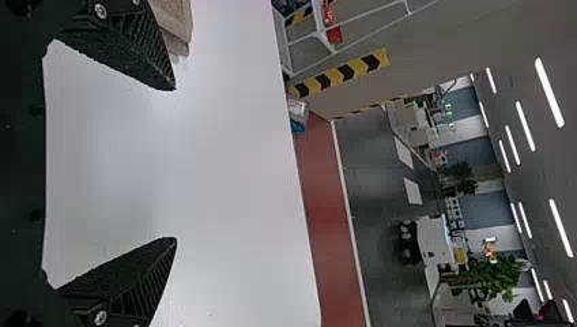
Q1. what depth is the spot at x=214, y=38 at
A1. around 400 mm

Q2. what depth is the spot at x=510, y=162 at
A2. around 9919 mm

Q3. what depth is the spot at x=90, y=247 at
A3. around 214 mm

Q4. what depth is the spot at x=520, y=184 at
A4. around 9441 mm

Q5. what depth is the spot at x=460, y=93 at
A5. around 12088 mm

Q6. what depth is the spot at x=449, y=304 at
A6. around 6988 mm

